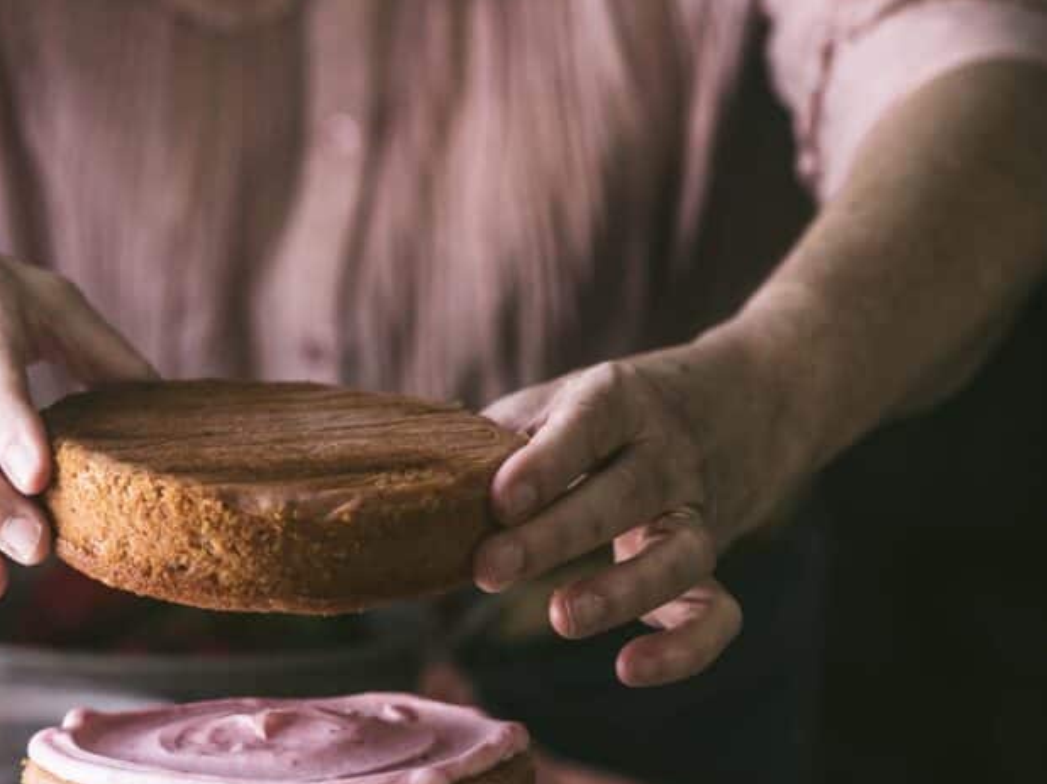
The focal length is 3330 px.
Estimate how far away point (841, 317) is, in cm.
116.8
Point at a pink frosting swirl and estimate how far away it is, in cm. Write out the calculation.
Position in the image: (282, 747)
Opposite edges: (31, 754), (524, 744)
Apparent size = √((524 − 31)² + (754 − 744)²) = 493 px
Actual size ≈ 14.9 cm
Depth = focal length × actual size / apparent size = 3330 × 14.9 / 493 = 100.6 cm
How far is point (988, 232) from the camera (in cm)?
125.6
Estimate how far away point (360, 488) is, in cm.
94.0
